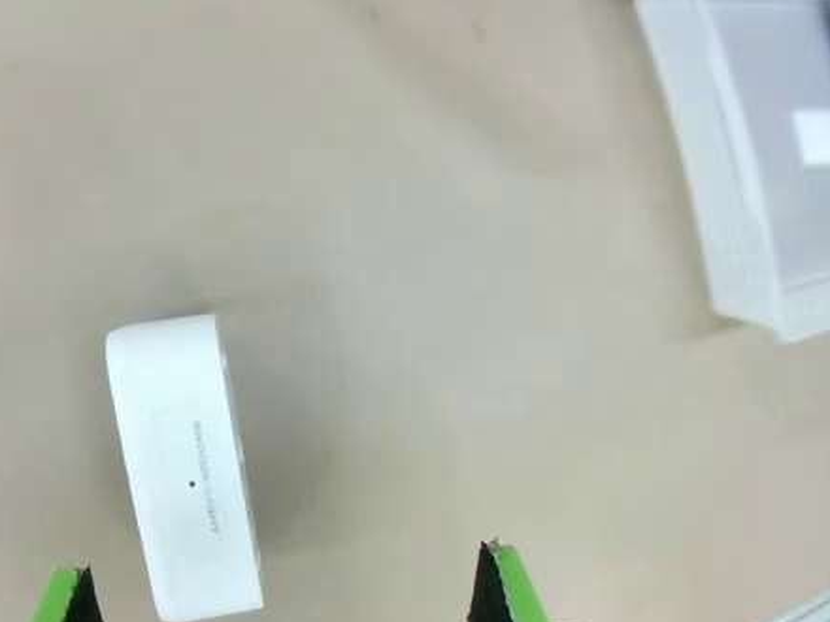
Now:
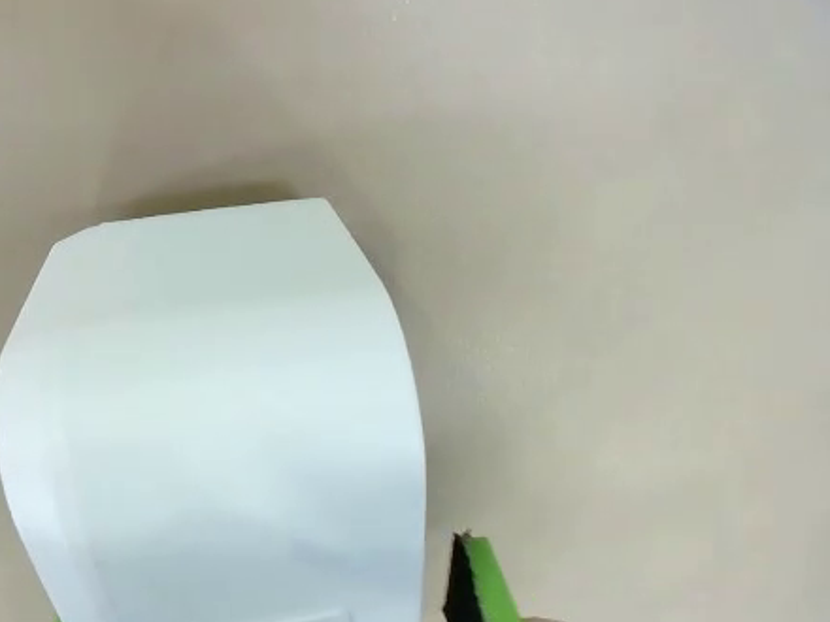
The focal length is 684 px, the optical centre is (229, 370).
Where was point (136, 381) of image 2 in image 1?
[143, 327]
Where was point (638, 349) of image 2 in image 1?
[386, 378]
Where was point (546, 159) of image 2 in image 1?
[314, 292]
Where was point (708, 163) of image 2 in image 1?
[400, 283]
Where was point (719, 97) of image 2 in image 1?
[400, 252]
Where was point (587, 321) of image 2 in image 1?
[352, 364]
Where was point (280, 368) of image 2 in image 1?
[180, 323]
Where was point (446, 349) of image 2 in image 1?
[284, 380]
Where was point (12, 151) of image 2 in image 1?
[107, 296]
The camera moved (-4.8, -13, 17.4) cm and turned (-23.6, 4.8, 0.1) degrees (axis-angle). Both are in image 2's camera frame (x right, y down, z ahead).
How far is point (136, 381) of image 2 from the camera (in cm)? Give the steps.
Same point in image 1: (143, 327)
Lens distortion: small
With the camera's turn undone = (143, 327) rotated by (23.6, -4.8, -0.1) degrees = (68, 15)
Shift in y = 15 − 381 = -366 px
Pixels from centre = 15 − 370 = -355 px
Depth = (focal length × move down − pixels from centre × move ahead) / shift = (684 × (-13) − (-355) × 17.4) / (-366) = (-8892 − (-6177)) / (-366) = -2715 / (-366) = 7.4 cm
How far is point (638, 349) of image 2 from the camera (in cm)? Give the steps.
Same point in image 1: (386, 378)
Lens distortion: too large to triangulate
Depth ≈ 14.7 cm
